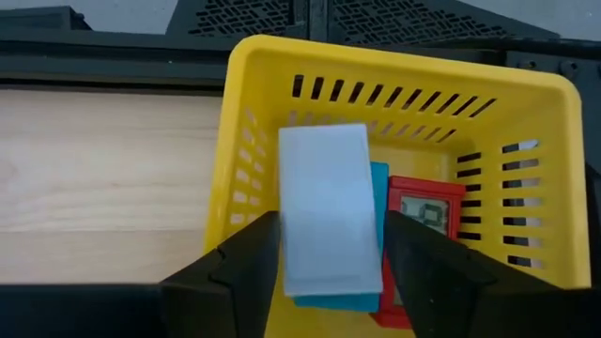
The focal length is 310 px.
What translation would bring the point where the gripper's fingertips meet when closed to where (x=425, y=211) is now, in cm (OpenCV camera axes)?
(4.5, 0.0, 2.8)

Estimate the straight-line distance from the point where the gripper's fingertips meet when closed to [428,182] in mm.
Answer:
56

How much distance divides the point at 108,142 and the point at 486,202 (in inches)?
6.93

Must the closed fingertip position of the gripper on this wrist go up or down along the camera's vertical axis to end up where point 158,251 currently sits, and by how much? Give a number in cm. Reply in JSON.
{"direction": "down", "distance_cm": 1.9}

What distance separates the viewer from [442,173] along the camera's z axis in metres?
0.153

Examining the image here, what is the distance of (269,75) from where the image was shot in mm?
105

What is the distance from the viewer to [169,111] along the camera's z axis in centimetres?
15.1

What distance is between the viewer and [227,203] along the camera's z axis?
0.092 m

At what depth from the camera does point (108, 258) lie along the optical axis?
0.138 metres

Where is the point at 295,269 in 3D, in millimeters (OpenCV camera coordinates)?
(-2, 32, 99)

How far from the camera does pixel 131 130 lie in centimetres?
14.8

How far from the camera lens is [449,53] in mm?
130

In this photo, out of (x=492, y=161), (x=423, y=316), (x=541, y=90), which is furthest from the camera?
(x=492, y=161)

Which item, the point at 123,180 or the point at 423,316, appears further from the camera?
the point at 123,180

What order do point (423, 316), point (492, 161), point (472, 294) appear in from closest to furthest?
point (472, 294) < point (423, 316) < point (492, 161)

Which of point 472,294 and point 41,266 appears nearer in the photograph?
point 472,294

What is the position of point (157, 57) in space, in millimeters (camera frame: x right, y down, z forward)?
(-69, -53, 143)

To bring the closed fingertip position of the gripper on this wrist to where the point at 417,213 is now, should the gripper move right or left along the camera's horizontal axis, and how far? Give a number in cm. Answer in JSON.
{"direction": "right", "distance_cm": 4.1}

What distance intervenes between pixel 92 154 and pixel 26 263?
2.16 inches

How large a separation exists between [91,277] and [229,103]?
10.9 cm

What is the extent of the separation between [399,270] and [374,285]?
0.011 meters

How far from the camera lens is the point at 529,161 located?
0.113 m

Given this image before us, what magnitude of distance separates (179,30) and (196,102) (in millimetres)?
38

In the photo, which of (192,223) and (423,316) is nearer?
(423,316)

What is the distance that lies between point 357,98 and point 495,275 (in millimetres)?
75

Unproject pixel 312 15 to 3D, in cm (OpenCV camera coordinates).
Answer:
(0.5, -7.4, 14.5)

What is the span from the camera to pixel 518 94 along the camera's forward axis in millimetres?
104
